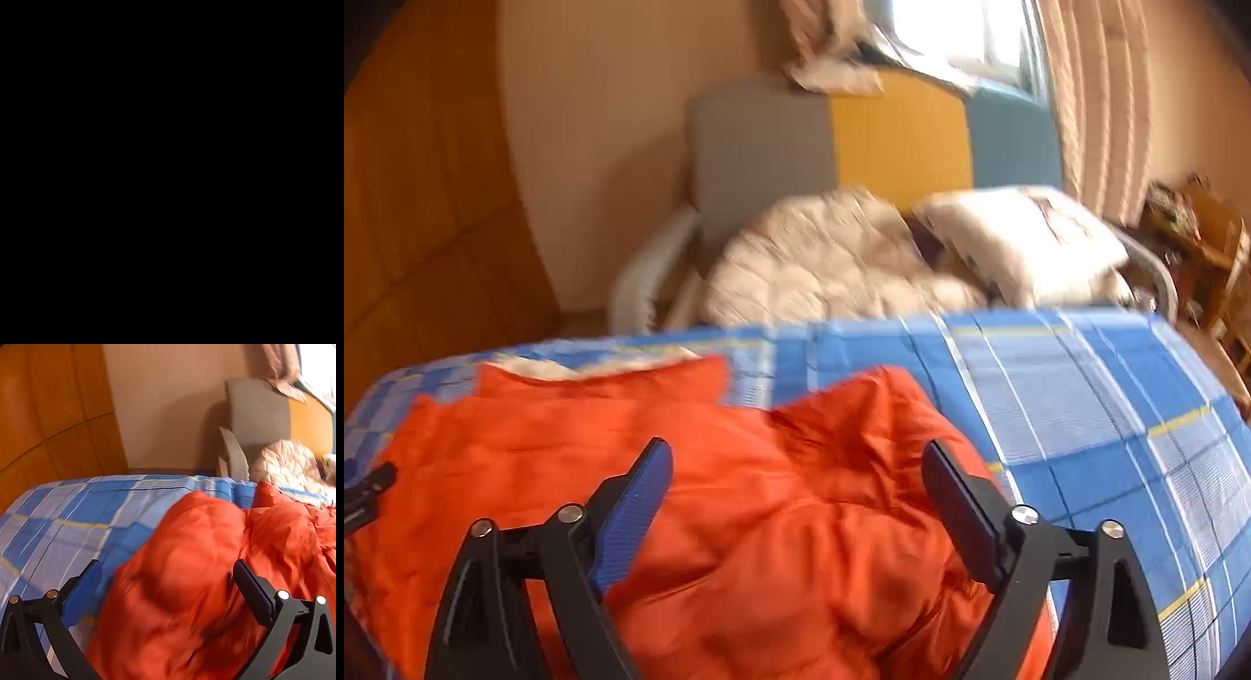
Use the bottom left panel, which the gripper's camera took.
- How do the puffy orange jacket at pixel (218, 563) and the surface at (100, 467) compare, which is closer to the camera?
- The closer one is the puffy orange jacket at pixel (218, 563).
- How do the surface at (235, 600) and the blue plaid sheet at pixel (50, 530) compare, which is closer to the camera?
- The closer one is the surface at (235, 600).
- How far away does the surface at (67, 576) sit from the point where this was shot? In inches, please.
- The depth is 7.7 in.
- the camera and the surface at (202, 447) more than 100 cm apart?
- yes
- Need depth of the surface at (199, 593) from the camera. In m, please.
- The surface at (199, 593) sits about 0.095 m away.
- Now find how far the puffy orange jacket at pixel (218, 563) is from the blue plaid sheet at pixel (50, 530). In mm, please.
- Roughly 351 mm.
